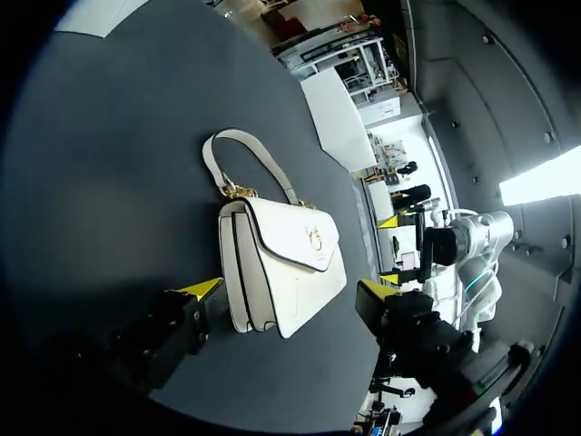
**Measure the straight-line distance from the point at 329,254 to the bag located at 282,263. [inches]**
Roughly 4.2 inches.

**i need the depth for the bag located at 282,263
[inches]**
Roughly 7.3 inches.

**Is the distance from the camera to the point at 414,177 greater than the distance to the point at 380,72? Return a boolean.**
True

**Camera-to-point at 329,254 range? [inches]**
Roughly 10.7 inches.

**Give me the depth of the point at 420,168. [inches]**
Roughly 171.5 inches.

